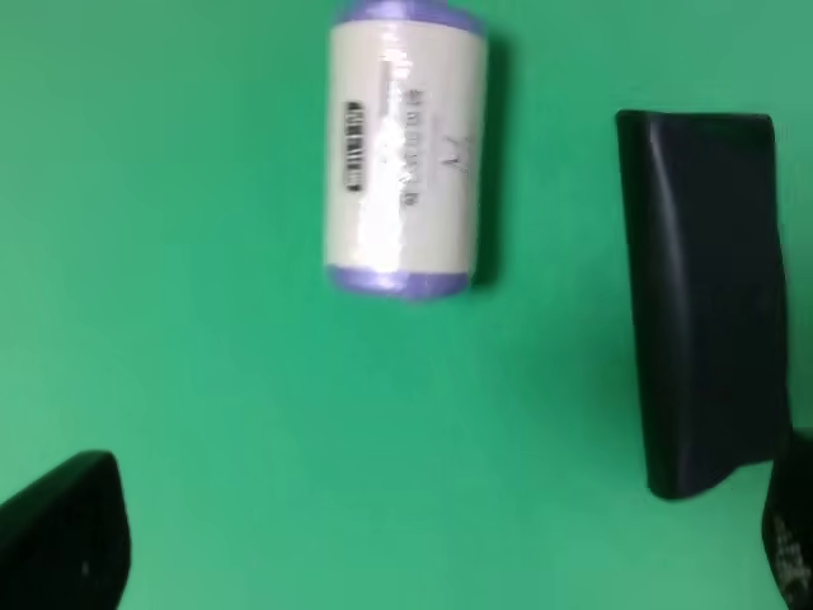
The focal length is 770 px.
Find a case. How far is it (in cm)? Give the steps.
Location: (704, 291)
Opposite edges: (694, 114), (723, 480)
Span in pixels = √((723 − 694)² + (480 − 114)²) = 367 px
Actual span ≈ 15.3 cm
Distance = focal length × actual span / span in pixels = 770 × 15.3 / 367 = 32.1 cm
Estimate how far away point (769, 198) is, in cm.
33.1
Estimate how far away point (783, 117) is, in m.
0.342
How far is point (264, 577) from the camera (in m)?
0.367
